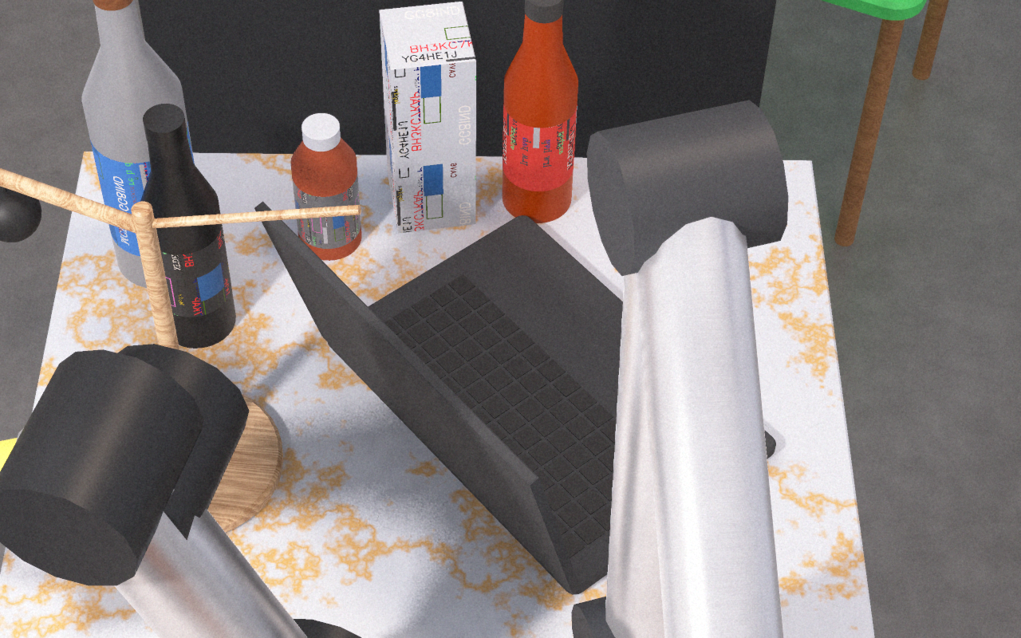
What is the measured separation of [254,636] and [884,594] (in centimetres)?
142.3

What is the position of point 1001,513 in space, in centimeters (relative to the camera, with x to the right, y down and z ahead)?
(63.3, 25.2, 248.4)

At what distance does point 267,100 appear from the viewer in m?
2.105

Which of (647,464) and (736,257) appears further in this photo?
(647,464)

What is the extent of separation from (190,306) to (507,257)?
0.268 m

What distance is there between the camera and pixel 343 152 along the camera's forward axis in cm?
154.2

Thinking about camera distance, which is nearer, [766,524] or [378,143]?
[766,524]

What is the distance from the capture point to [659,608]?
3.875ft

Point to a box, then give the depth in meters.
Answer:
(430, 115), 1.530 meters

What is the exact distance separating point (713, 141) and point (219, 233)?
0.637 meters

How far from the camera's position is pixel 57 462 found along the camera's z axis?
1011 mm

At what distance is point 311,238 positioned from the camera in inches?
62.81

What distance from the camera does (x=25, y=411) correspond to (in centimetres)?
256.4

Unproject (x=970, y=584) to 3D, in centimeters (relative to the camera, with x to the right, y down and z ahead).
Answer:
(57.7, 33.4, 241.6)

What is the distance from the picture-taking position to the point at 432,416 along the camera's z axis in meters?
1.371

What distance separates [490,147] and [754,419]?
1.276 meters

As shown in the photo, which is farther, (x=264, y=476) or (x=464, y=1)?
(x=464, y=1)

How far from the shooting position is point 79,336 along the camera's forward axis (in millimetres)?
1558
